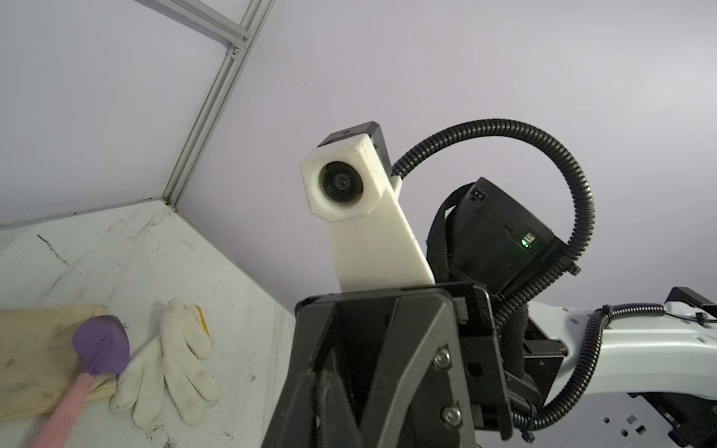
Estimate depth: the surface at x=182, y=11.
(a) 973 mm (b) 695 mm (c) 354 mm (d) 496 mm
d

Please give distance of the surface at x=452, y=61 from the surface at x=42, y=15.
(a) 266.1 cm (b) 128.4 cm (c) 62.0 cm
c

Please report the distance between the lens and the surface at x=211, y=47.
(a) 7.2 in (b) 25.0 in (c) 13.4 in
b

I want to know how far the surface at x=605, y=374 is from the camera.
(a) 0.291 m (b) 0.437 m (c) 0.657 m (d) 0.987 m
a

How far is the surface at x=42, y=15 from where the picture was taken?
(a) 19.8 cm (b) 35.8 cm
b

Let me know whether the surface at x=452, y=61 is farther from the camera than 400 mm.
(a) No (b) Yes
b

